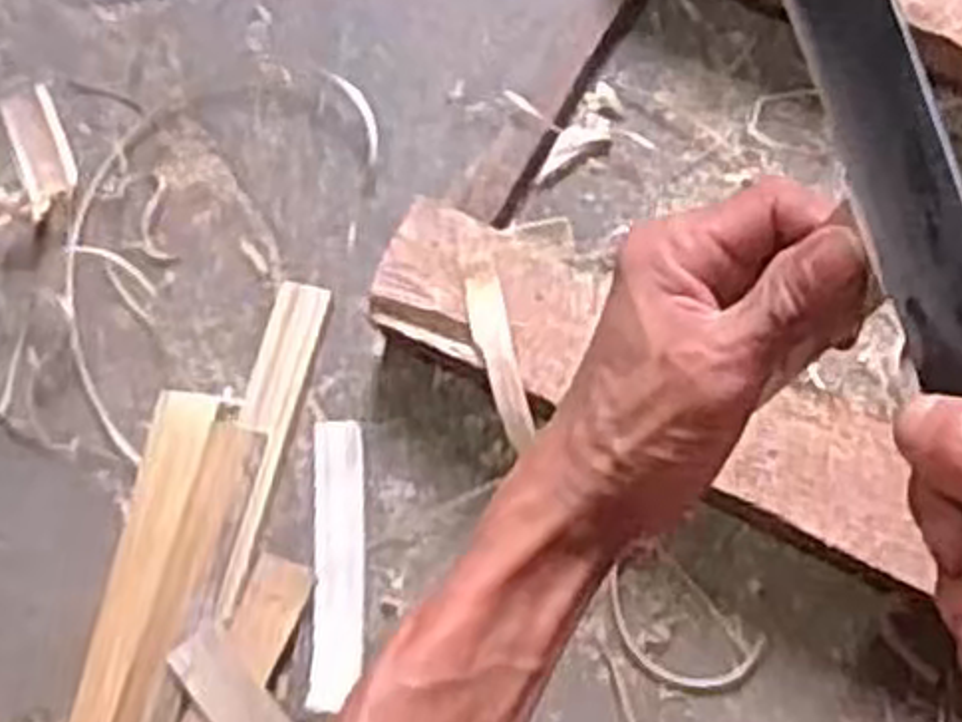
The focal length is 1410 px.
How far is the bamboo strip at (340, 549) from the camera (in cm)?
60.0
